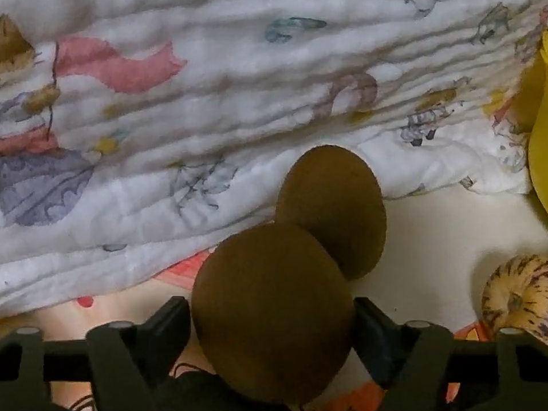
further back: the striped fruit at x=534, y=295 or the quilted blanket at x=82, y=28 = striped fruit
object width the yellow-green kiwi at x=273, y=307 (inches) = 2.1
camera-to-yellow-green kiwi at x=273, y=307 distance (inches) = 5.1
